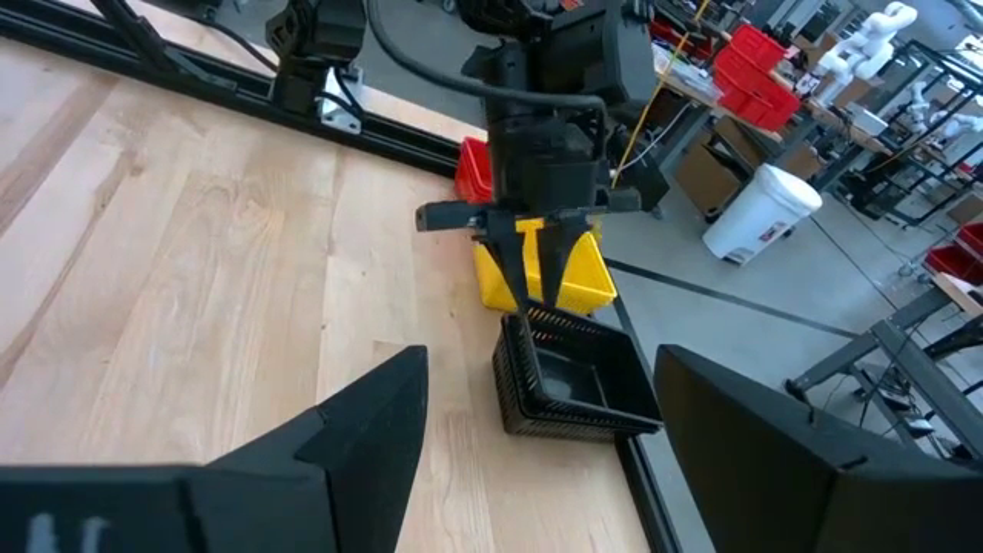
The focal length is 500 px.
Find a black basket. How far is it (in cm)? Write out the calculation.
Position in the image: (572, 377)
Opposite edges: (571, 438), (582, 319)
Span in the image = √((582 - 571)² + (438 - 319)²) = 120 px
True span ≈ 11.9 cm
Depth = focal length × true span / span in the image = 500 × 11.9 / 120 = 49.6 cm
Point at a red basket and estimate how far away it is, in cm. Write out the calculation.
Position in the image: (753, 43)
Opposite edges: (734, 32), (777, 62)
Span in the image = √((777 - 734)² + (62 - 32)²) = 52 px
True span ≈ 27.0 cm
Depth = focal length × true span / span in the image = 500 × 27.0 / 52 = 259.6 cm
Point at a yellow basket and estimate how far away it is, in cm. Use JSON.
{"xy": [589, 292], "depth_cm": 54.7}
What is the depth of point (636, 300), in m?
2.372
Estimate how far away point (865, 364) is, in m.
2.475
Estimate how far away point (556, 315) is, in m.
0.491
